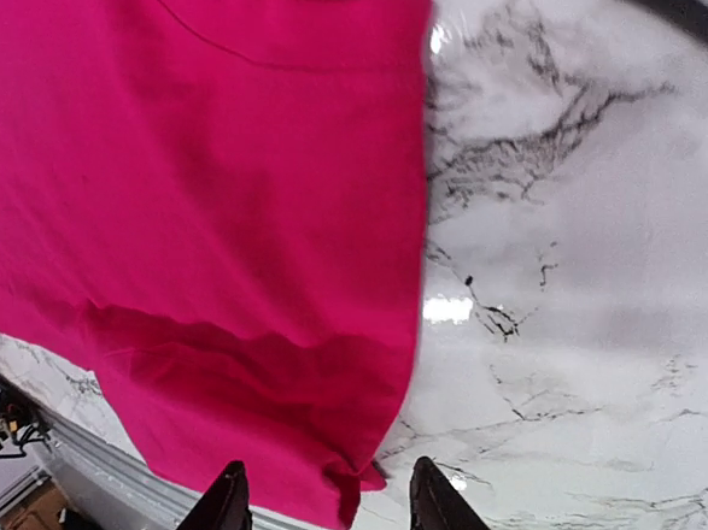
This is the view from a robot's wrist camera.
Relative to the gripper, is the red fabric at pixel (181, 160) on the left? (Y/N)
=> Y
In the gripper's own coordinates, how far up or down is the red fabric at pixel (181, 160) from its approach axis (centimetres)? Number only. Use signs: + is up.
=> 6.5
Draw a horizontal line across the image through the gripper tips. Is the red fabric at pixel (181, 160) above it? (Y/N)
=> Y
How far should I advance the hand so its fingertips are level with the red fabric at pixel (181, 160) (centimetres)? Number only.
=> 7.3
